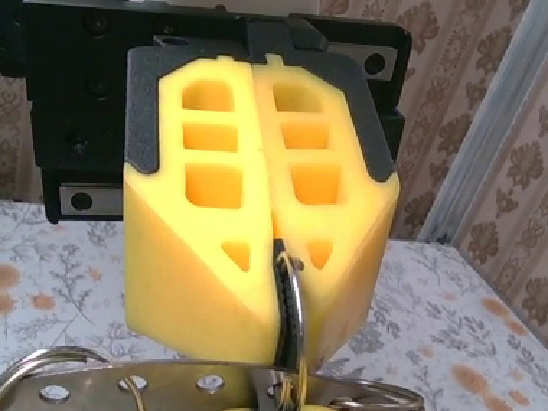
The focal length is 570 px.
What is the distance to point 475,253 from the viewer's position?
2.954 ft

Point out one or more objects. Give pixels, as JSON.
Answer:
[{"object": "small gold ring", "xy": [293, 390]}, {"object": "keyring", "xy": [292, 292]}]

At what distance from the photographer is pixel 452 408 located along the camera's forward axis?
1.819ft

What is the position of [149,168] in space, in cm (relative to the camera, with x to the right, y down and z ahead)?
(-2.2, -0.6, 9.8)

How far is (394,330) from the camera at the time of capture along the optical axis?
644mm

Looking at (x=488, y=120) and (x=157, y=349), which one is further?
(x=488, y=120)

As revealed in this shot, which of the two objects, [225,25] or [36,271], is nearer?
[225,25]

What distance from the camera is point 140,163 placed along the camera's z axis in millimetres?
98

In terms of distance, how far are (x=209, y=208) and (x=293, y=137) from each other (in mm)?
23

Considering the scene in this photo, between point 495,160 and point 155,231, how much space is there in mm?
874

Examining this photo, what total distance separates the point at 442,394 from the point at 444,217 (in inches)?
16.64

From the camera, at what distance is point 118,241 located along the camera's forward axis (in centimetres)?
64.2

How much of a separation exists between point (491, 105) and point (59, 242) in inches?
25.30

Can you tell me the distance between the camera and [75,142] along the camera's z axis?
0.146m

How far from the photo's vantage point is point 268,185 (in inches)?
3.94

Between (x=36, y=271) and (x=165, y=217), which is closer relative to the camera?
(x=165, y=217)

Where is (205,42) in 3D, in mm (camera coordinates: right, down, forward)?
(-16, -38, 133)

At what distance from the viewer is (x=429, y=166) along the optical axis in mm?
900
